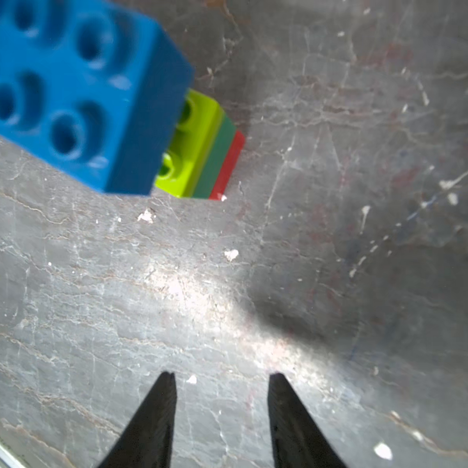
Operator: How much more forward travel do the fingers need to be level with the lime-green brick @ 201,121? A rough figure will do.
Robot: 3 cm.
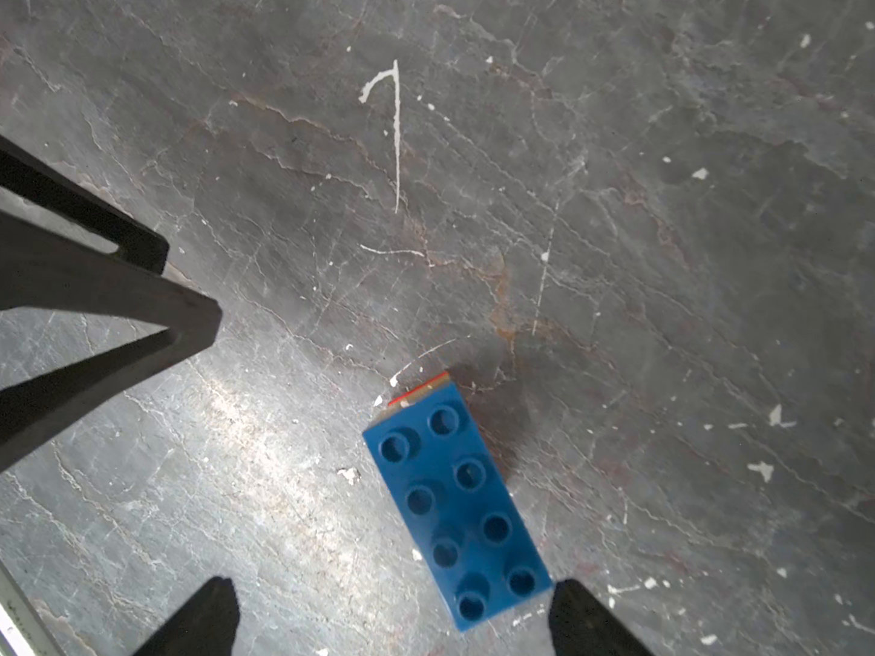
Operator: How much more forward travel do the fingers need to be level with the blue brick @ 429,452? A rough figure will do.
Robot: 3 cm.
